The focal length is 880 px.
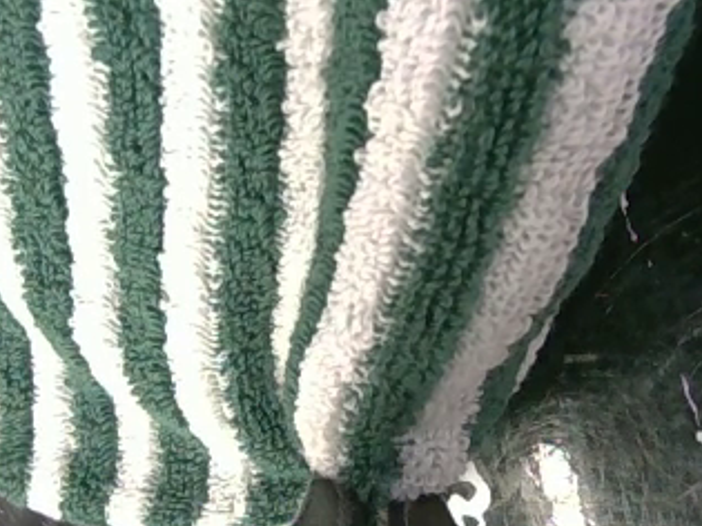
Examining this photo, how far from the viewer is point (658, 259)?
0.367 feet

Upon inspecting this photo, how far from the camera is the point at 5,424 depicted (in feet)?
0.53

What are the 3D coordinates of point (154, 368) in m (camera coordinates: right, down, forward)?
(-0.032, 0.017, 0.141)

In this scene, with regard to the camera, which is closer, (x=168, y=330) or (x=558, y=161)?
(x=558, y=161)

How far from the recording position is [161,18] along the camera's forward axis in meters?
0.11

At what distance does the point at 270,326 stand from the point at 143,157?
1.17 inches

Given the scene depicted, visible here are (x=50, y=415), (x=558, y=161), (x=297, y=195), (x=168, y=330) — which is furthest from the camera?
(x=50, y=415)

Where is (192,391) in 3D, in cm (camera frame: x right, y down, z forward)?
(-2.5, 2.1, 14.1)

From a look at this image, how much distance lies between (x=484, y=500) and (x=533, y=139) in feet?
0.25

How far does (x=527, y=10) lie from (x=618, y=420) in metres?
0.07

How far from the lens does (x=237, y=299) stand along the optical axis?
0.13m

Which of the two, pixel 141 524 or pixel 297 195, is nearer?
pixel 297 195

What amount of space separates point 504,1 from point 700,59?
0.03 meters

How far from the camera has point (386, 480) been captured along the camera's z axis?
0.12 m

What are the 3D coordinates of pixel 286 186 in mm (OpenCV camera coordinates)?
(-8, -10, 116)

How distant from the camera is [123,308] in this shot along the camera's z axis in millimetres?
138

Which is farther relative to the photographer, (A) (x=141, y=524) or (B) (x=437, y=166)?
(A) (x=141, y=524)

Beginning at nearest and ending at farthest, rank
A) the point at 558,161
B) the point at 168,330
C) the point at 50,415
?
the point at 558,161, the point at 168,330, the point at 50,415

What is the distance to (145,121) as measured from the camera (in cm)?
12.2

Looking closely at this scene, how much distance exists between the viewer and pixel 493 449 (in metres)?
0.14

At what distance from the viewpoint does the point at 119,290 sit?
13.7cm

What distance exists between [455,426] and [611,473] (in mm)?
33

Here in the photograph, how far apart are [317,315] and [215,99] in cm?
3.1
